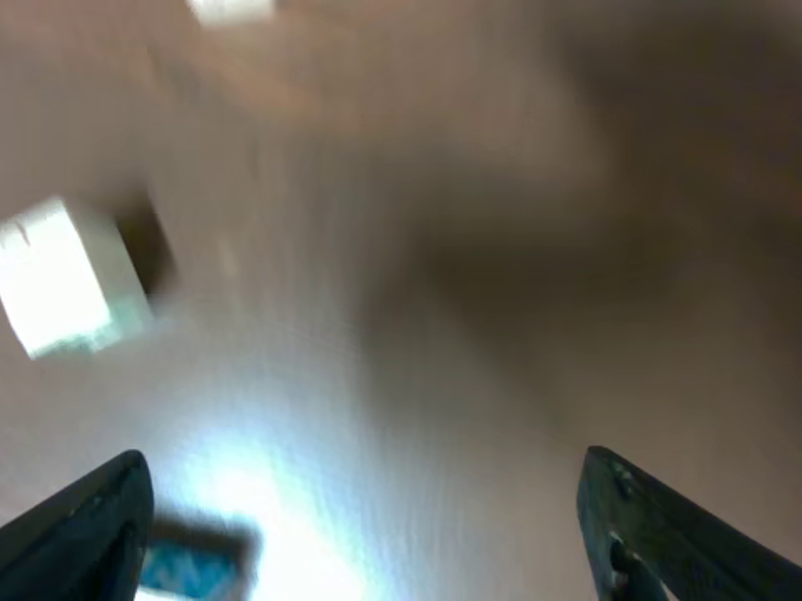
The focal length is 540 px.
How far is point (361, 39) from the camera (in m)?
0.187
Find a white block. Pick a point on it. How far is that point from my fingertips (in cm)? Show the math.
Where the fingertips would meet: at (354, 497), depth ~ 9.5 cm
White block: at (60, 276), depth ~ 15.8 cm
Forward = object depth - fingertip depth = 15.8 - 9.5 = 6.3 cm
Right of the fingertips ~ -8.6 cm
Down from the fingertips ~ -4.1 cm
Distance = sqrt(forward**2 + right**2 + down**2) = sqrt(6.3**2 + (-8.6)**2 + (-4.1)**2) = 11.4 cm
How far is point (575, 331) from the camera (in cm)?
17.4
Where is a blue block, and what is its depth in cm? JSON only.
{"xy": [194, 568], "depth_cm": 17.5}
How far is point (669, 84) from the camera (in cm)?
17.7
